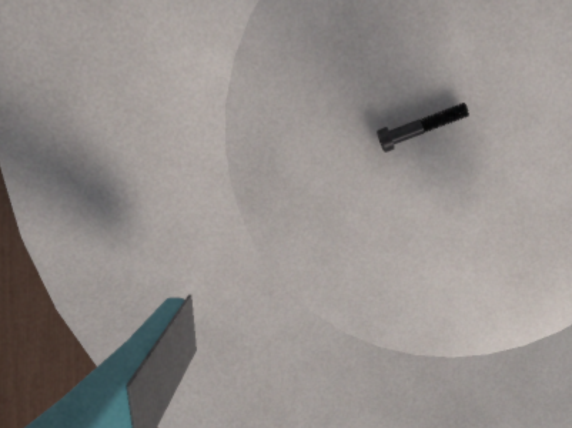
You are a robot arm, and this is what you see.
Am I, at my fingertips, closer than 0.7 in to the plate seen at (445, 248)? No
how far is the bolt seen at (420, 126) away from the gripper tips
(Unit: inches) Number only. 2.0
